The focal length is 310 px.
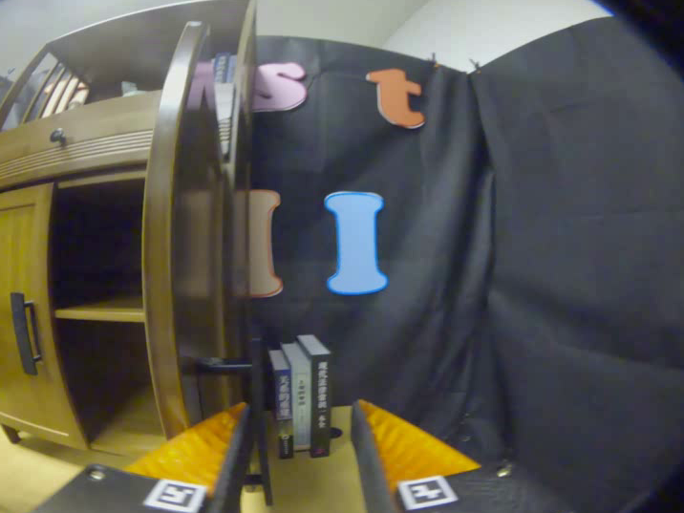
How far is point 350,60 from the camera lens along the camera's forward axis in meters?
0.928

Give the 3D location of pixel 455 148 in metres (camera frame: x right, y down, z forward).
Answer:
(0.398, -0.423, 0.949)

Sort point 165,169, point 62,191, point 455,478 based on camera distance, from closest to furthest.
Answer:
point 455,478
point 165,169
point 62,191

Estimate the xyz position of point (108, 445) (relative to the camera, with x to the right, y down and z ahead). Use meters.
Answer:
(-0.396, 0.371, 0.313)

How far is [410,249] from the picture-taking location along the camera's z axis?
2.926ft

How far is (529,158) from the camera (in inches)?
31.59

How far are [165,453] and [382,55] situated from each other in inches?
54.39

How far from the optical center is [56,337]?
297 millimetres

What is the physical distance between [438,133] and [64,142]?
1039mm

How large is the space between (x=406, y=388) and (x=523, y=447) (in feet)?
1.511

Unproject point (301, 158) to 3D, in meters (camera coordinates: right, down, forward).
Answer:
(-0.108, -0.320, 0.826)

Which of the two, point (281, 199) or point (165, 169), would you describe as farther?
point (281, 199)

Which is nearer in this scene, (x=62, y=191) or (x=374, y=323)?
(x=62, y=191)

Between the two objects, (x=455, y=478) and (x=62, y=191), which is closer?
(x=455, y=478)

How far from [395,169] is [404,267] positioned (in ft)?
1.111

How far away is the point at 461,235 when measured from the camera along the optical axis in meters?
0.907

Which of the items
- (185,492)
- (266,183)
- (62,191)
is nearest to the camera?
(185,492)

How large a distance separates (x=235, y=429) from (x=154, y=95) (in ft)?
1.650

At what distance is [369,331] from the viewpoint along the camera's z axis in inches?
33.07

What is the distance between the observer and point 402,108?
37.02 inches

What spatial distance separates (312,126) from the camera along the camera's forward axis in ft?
2.781

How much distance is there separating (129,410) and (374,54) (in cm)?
151.2

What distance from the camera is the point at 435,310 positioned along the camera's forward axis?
0.877 m
